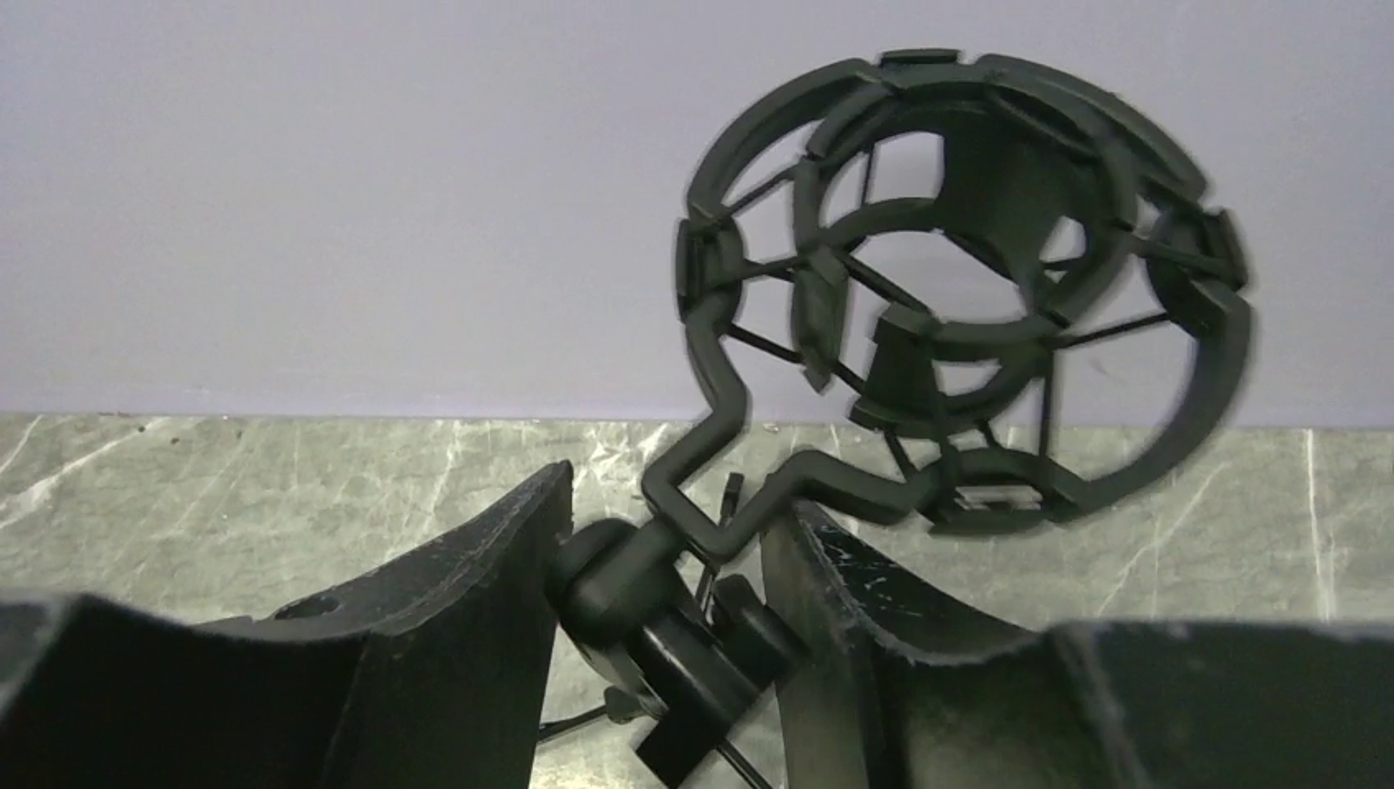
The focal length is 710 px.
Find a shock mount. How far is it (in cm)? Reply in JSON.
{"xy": [1057, 155], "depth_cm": 11.5}
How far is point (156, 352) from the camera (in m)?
0.36
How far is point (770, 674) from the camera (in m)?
0.10
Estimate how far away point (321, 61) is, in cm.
26.0
